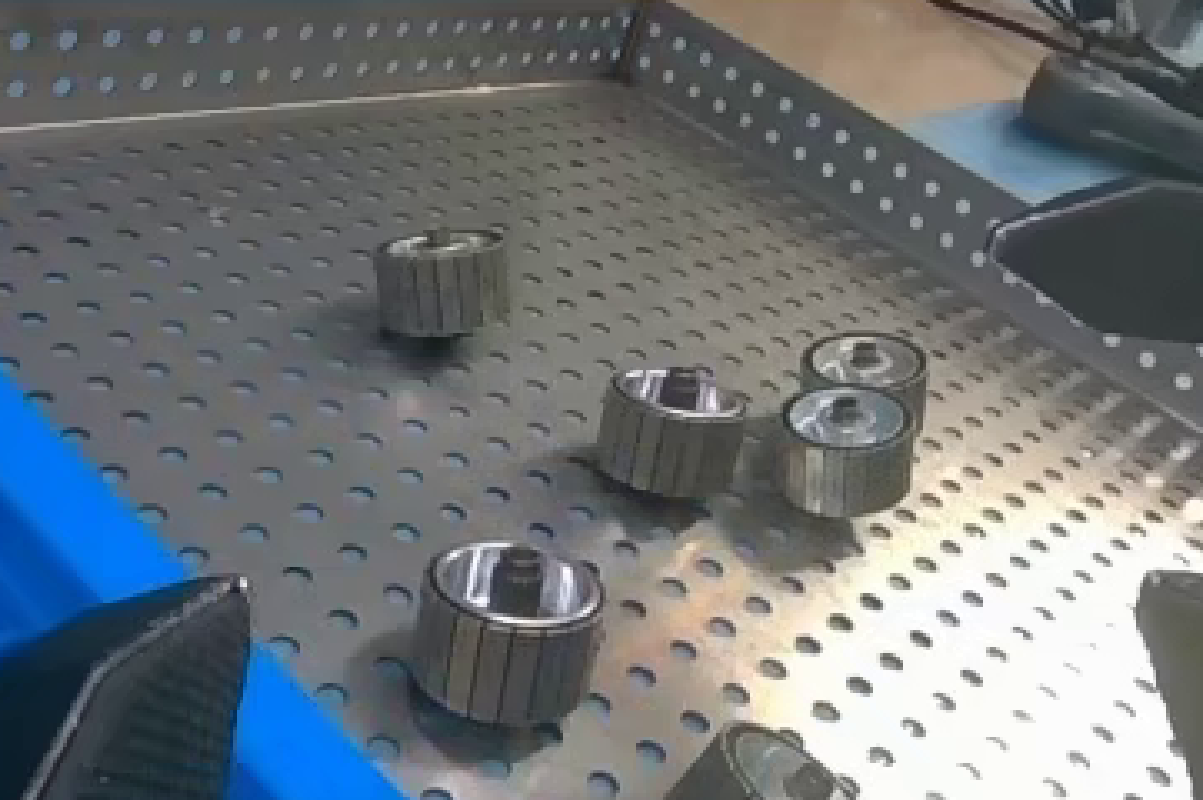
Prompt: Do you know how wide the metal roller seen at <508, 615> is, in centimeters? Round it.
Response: Somewhere near 3 cm.

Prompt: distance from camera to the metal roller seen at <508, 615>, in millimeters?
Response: The metal roller seen at <508, 615> sits about 242 mm away.

